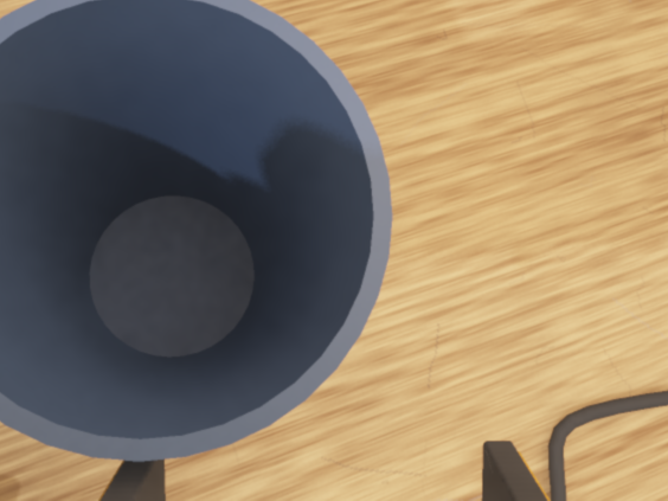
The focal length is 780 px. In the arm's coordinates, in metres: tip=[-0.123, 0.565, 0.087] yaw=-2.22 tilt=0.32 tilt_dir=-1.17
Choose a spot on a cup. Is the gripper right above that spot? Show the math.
Cup: at (140, 218)
Where the gripper would land: (272, 429)
Gap right in the picture ≈ -0.038 m
Gap up in the picture ≈ 0.058 m
Picture right, in the arm's axes = (cos(yaw), sin(yaw)) = (cos(-2.22), sin(-2.22)) = (-0.605, -0.797)
Picture up, in the arm's axes = (-sin(yaw), cos(yaw)) = (0.797, -0.605)
Move = gap right × picture right + gap up × picture up = -0.038 × (-0.605, -0.797) + 0.058 × (0.797, -0.605) = (0.069, -0.005) m
Goal = tip + move = (-0.123, 0.565) + (0.069, -0.005) = (-0.054, 0.560) m
Distance to move = √(0.069² + (-0.005)²) = 0.069 m
Lined up (within 0.02 m)? 0.069 ≥ 0.02, so no
